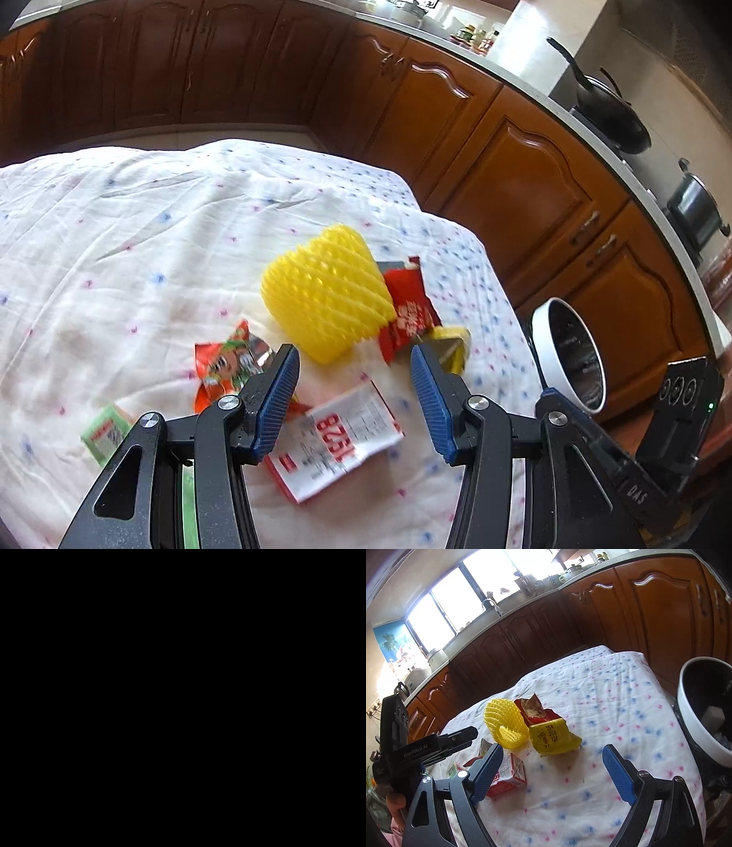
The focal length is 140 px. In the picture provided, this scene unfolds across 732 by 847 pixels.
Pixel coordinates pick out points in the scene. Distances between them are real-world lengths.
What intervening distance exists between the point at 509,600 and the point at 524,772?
76.55 inches

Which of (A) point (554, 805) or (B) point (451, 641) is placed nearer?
(A) point (554, 805)

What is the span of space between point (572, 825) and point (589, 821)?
0.070ft

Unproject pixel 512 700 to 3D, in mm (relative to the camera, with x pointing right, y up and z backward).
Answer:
(-111, 18, -385)

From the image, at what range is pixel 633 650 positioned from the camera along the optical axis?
73.0 centimetres

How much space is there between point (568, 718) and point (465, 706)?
137.5 cm

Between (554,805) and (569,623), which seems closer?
(554,805)

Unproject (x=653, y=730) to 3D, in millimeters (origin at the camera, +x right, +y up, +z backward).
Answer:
(133, -32, -148)

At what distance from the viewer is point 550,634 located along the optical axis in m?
1.34

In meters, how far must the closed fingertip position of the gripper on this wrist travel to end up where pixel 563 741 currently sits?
0.05

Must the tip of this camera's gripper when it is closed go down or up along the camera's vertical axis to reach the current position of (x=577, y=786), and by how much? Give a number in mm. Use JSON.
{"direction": "down", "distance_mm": 63}

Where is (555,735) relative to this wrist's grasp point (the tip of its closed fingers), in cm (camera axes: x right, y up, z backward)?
(0.3, 0.0, -4.7)

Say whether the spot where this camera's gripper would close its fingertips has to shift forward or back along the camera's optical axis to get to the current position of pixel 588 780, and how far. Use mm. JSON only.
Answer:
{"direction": "forward", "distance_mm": 23}

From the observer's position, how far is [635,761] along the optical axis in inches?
5.42

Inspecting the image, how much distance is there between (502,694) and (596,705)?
312mm

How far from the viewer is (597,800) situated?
5.06 inches

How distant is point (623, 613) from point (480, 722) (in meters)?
0.86

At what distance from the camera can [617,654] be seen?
0.30 meters

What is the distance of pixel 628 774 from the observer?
2.79 inches

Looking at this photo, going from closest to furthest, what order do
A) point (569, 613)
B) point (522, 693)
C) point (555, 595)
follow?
point (522, 693), point (555, 595), point (569, 613)

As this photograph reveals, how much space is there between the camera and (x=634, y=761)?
13.8 centimetres

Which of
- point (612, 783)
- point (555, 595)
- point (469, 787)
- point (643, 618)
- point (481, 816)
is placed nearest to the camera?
point (469, 787)

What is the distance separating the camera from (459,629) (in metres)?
1.56

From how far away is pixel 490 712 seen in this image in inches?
8.90

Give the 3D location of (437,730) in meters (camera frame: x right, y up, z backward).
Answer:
(-0.840, -0.181, -0.773)

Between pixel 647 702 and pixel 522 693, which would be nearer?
pixel 647 702

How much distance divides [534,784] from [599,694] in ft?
0.61
